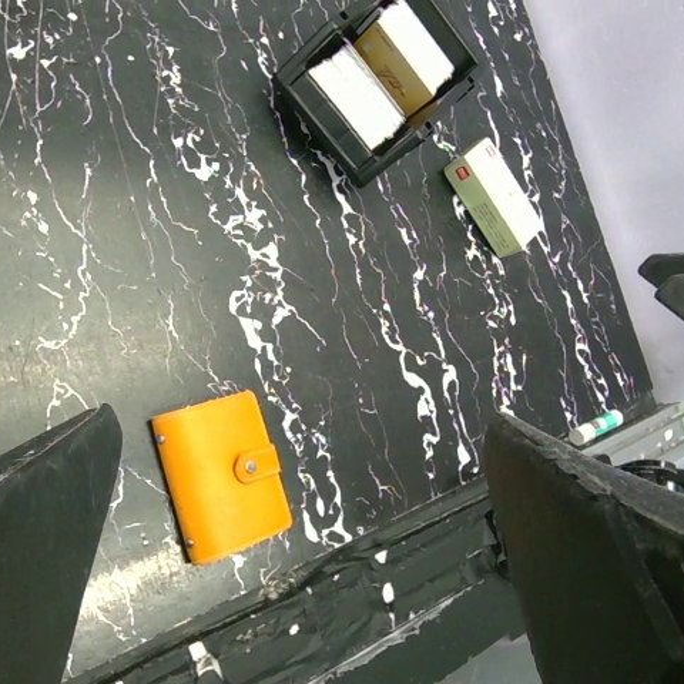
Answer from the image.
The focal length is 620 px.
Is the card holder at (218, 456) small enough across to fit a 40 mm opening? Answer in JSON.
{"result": false}
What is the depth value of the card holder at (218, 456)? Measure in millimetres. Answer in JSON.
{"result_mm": 428}
